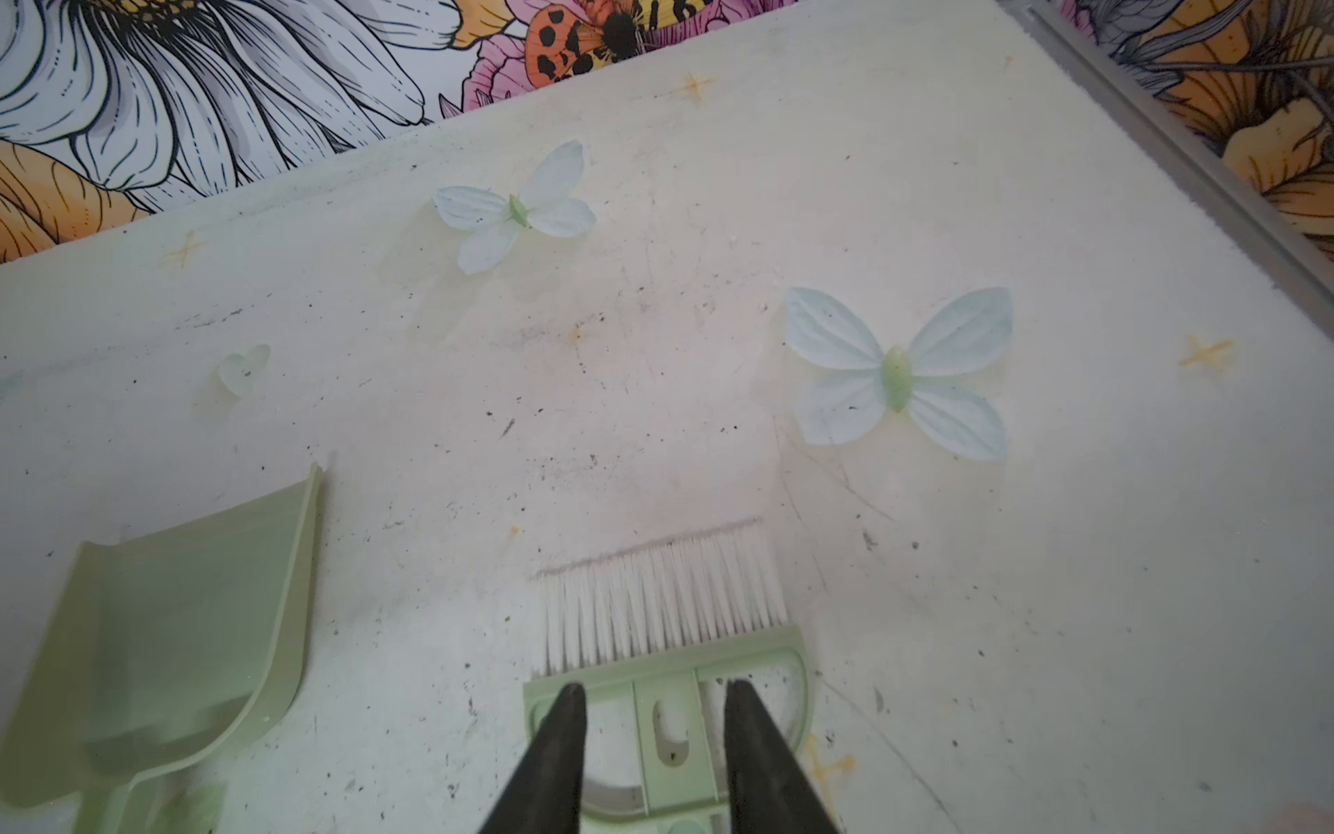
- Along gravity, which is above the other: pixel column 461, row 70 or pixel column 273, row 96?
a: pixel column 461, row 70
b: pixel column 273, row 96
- b
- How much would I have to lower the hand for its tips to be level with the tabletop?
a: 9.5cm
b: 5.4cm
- a
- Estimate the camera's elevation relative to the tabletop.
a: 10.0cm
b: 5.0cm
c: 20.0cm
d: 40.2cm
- c
